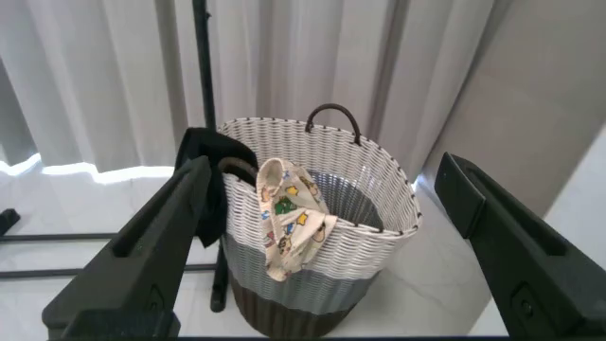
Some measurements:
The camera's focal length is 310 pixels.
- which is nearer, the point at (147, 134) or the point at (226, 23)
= point at (226, 23)
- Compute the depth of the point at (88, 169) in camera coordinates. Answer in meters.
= 1.224
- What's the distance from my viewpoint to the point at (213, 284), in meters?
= 0.871
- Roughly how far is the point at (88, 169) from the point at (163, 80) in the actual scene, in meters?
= 0.503
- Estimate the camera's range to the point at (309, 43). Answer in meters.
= 1.070
